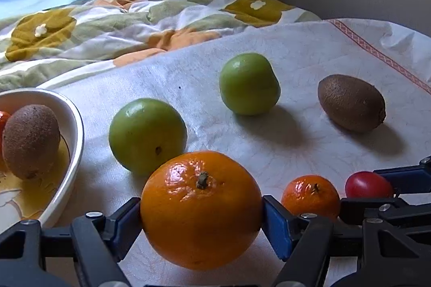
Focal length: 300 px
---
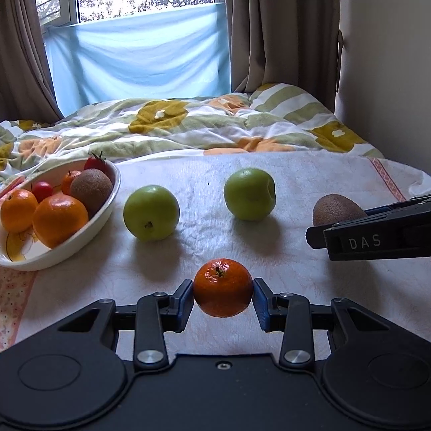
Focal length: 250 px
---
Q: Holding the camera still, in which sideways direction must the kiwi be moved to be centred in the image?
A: left
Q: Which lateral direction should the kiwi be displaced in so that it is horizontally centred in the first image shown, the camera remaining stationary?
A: right
